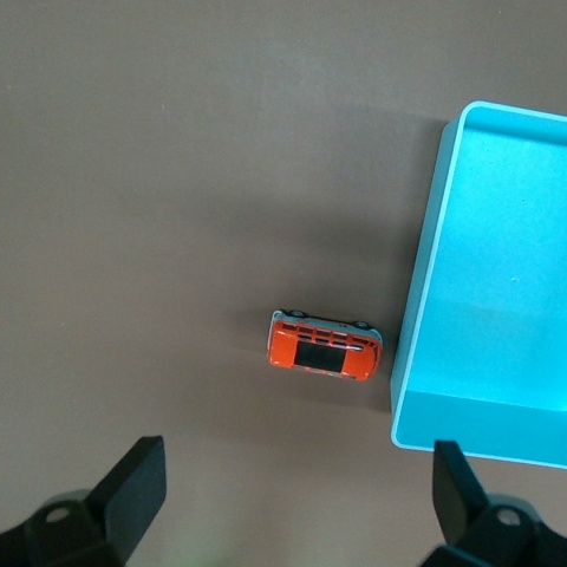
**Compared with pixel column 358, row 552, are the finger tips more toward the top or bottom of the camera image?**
The finger tips are nearer the top of the camera image than pixel column 358, row 552.

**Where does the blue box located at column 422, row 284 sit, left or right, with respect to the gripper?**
To center on the blue box located at column 422, row 284, the arm must translate right.

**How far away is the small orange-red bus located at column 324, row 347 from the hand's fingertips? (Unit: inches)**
The Euclidean distance from the gripper fingertips to the small orange-red bus located at column 324, row 347 is 12 in.

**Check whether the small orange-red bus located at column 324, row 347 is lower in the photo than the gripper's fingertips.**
No.

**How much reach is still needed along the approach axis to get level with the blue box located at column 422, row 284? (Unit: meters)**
In the gripper's forward direction, the gap from the tips to the blue box located at column 422, row 284 measures 0.23 m.

